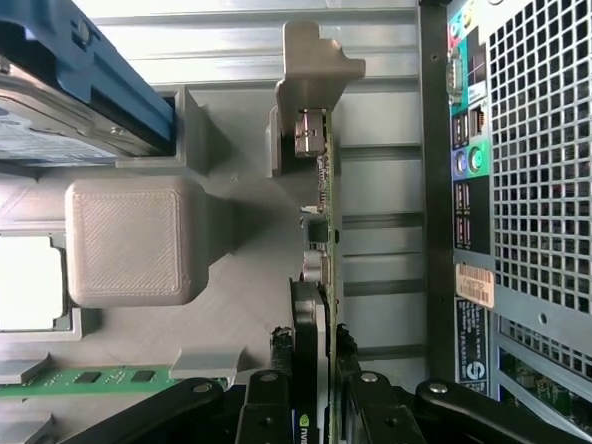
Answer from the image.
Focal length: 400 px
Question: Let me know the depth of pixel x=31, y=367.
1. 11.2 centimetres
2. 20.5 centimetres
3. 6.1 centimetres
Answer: 2

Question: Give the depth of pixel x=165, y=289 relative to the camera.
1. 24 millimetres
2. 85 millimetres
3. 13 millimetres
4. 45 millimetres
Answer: 2

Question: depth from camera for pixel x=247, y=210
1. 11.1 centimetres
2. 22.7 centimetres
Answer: 2

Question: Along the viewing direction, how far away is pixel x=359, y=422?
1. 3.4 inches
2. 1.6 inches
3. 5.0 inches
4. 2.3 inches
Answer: 1

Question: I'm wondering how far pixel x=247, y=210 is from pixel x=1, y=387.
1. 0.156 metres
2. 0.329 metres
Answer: 1

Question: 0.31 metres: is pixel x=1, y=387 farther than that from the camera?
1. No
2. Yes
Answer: 1

